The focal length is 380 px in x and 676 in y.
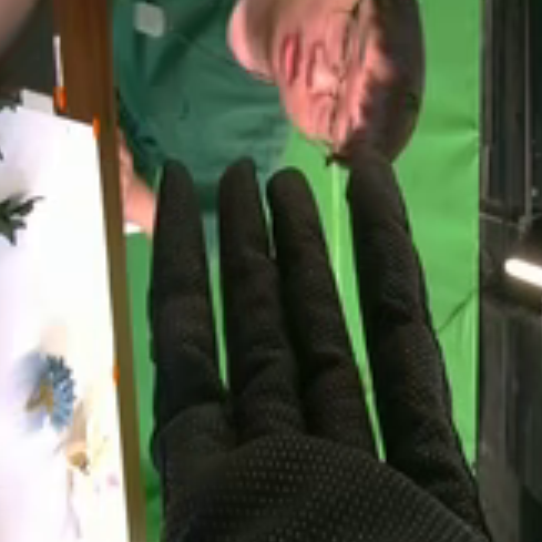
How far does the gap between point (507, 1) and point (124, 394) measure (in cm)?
279.0

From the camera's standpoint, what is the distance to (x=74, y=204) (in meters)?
0.366

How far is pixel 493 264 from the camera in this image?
8.388 feet

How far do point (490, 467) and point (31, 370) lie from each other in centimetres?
311.7

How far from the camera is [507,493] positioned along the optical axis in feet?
8.362

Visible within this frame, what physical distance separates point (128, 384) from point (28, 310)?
0.182 m

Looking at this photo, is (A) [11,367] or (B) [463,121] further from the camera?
(B) [463,121]

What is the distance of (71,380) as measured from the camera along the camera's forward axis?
29.9 cm

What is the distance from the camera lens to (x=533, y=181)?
220.0 cm

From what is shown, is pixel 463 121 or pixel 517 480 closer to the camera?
pixel 463 121

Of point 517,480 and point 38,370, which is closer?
point 38,370

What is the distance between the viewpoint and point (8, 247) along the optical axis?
0.275 m

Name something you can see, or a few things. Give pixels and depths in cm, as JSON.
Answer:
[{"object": "glowing light", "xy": [527, 274], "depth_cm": 214.3}]

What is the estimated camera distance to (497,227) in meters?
2.520

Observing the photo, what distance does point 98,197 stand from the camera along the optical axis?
41.3 centimetres

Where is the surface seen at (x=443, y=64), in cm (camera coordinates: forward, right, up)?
(134.8, 65.0, 43.7)

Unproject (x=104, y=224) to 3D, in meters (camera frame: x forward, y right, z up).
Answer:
(0.429, -0.180, 0.029)

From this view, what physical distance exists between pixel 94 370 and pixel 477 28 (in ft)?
4.814
